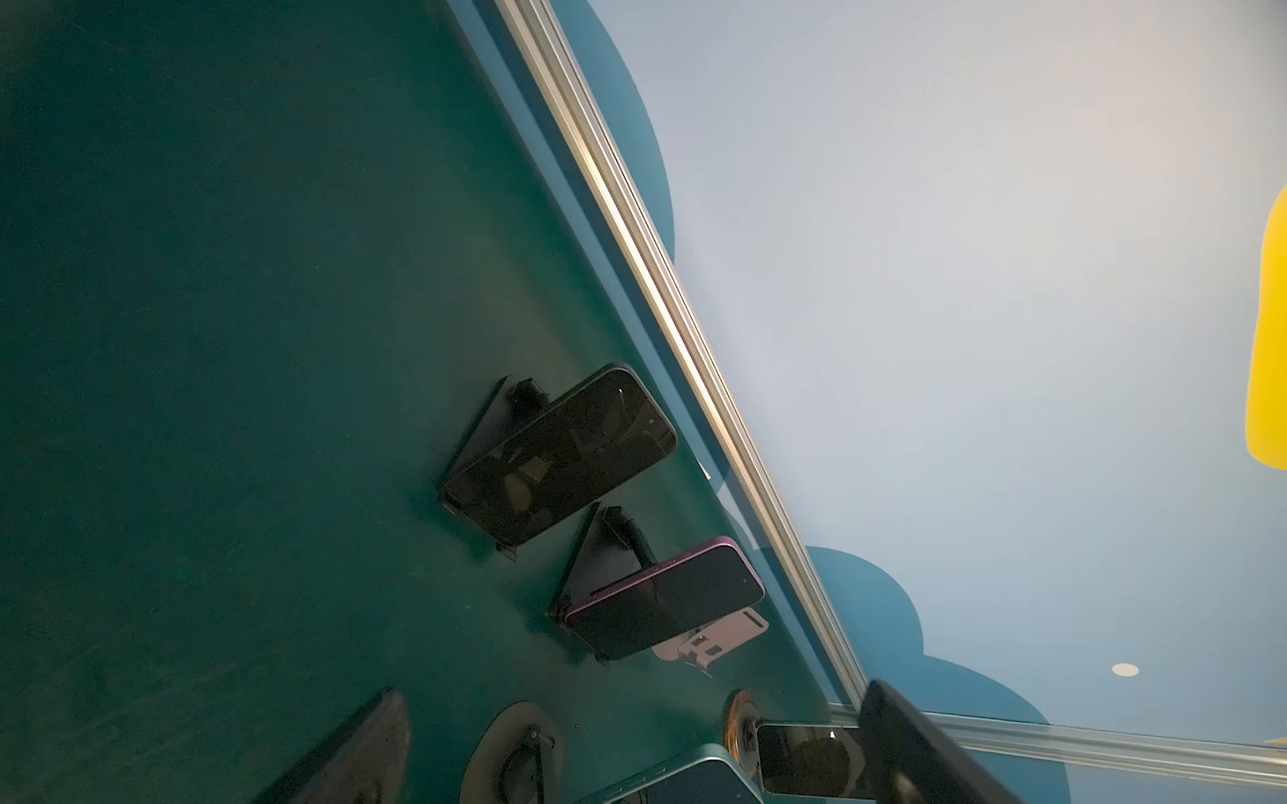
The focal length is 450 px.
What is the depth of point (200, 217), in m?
0.233
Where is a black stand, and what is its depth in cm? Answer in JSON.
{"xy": [520, 400], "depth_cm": 36.8}
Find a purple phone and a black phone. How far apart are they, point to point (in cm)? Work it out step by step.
Purple phone: at (704, 584), depth ≈ 32.5 cm
Black phone: at (600, 433), depth ≈ 27.2 cm
Gap in the image plane ≈ 12.3 cm
Depth gap = 32.5 − 27.2 = 5.3 cm
Total distance = √(gap in the image plane² + depth gap²) = √(12.3² + 5.3²) = 13.4 cm
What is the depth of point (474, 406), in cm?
34.2
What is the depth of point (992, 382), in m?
0.431
